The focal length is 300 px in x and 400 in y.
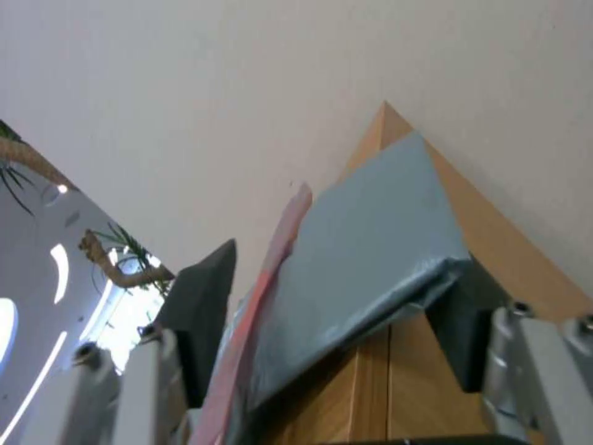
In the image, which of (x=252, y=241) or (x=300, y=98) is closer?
(x=300, y=98)

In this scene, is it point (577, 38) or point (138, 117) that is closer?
point (577, 38)

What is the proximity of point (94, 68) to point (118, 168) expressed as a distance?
0.124 m

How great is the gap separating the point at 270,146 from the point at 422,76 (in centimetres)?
21.0

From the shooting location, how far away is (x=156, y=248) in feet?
1.864

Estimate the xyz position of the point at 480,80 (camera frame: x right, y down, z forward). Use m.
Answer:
(0.211, -0.126, 0.345)

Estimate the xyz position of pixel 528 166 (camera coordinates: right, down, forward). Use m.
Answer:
(0.279, -0.053, 0.362)

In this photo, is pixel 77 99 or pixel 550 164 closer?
pixel 550 164

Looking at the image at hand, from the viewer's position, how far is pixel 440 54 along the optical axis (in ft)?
1.137

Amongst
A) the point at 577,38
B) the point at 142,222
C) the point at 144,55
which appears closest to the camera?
the point at 577,38

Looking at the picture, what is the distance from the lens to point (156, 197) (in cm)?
52.4

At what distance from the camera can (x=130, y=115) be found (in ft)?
1.578

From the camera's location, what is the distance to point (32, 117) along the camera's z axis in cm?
53.5

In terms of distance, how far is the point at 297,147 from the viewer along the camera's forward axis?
0.427m

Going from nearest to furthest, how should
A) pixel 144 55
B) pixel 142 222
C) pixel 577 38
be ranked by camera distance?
pixel 577 38 → pixel 144 55 → pixel 142 222

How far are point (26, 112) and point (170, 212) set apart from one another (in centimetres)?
29.6

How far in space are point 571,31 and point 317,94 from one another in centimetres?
27.2

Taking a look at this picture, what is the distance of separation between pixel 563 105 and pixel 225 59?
16.07 inches

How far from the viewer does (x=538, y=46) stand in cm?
32.1

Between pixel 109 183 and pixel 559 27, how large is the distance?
66.4cm

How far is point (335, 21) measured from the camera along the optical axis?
1.188 feet

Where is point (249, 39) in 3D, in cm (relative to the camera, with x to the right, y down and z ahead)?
(-6.3, -18.3, 39.4)

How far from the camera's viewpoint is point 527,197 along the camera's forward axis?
0.373m
